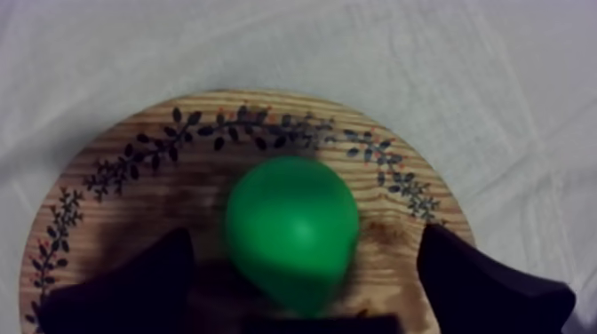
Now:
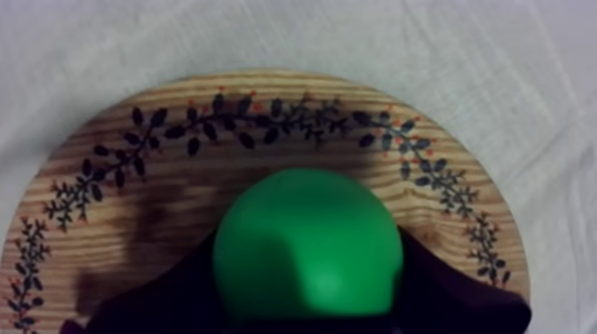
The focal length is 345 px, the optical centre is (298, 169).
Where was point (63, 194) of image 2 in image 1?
[104, 171]
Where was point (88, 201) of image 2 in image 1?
[125, 178]
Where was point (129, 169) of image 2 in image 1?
[164, 155]
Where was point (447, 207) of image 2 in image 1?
[413, 211]
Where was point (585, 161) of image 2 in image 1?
[542, 188]
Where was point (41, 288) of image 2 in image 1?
[67, 250]
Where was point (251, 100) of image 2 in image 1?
[267, 113]
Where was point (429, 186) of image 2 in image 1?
[399, 193]
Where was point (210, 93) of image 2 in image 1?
[237, 104]
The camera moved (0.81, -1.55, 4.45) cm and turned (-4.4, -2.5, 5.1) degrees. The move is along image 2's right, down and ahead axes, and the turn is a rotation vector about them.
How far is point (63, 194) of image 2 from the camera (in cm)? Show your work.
Same point in image 1: (104, 171)
Lens distortion: too large to triangulate
Depth ~ 13.7 cm
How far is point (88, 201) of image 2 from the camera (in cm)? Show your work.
Same point in image 1: (125, 178)
Lens distortion: too large to triangulate
Depth ~ 13.9 cm
